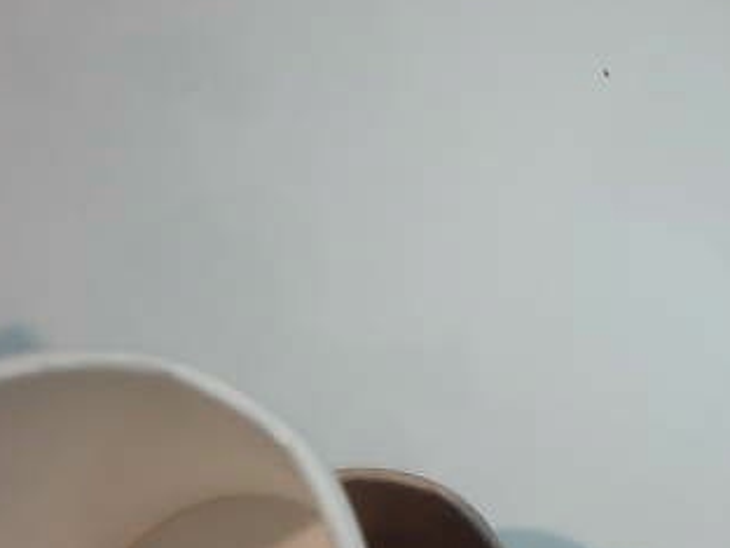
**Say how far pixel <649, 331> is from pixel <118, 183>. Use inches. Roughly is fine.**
8 inches

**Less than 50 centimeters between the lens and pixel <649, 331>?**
yes

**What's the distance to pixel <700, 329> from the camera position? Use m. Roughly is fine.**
0.30 meters

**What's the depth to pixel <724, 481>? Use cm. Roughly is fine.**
28 centimeters

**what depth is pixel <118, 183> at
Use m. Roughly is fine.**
0.41 meters

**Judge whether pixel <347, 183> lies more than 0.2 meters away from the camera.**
yes

